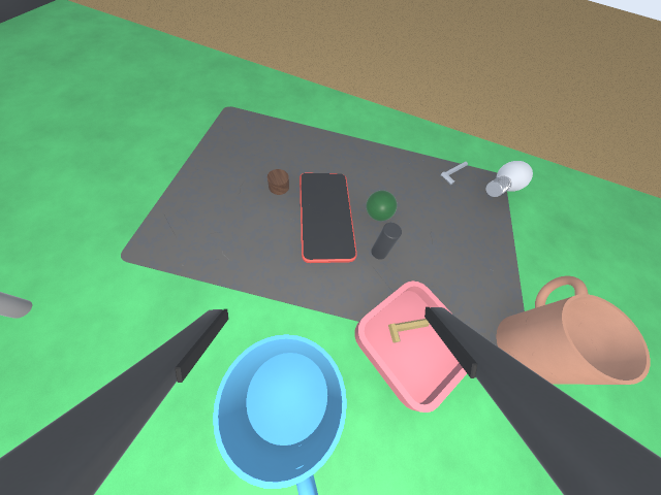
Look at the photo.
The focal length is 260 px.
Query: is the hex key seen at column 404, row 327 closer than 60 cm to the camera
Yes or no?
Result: yes
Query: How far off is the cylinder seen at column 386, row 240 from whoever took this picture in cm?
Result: 30.0 cm
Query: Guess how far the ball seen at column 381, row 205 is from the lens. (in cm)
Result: 33.8 cm
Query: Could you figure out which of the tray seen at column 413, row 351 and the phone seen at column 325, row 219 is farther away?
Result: the phone
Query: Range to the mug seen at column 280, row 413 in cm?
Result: 24.9 cm
